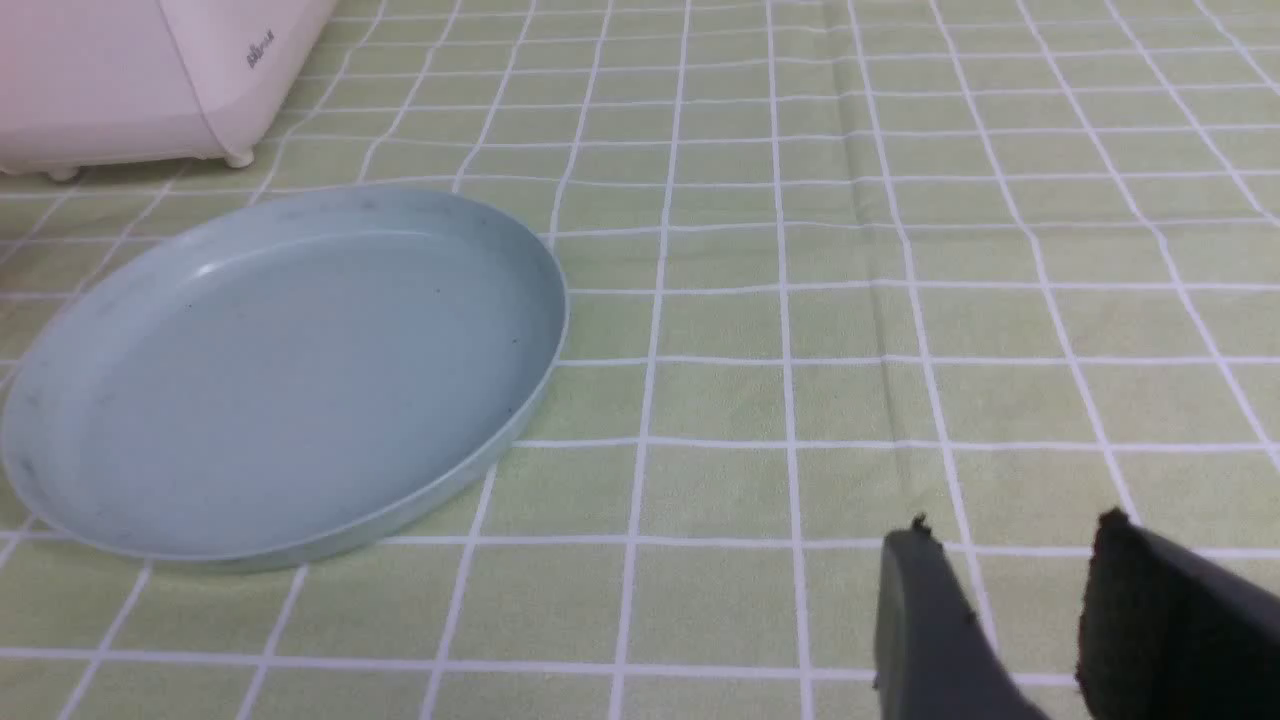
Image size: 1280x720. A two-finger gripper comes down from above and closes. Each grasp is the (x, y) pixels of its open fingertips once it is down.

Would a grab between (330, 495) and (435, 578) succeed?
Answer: Yes

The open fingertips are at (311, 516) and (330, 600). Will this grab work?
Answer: Yes

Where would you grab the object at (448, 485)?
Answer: [[356, 510], [374, 575]]

